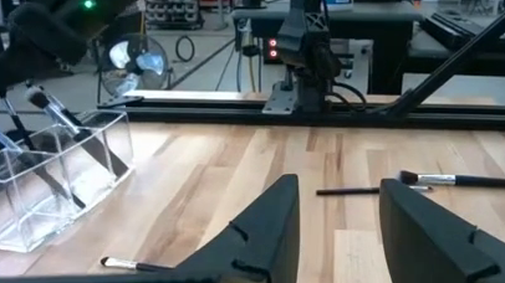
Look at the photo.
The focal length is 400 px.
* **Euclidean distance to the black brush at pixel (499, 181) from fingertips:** 44.5 centimeters
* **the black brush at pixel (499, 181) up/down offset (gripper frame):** down: 17.9 centimeters
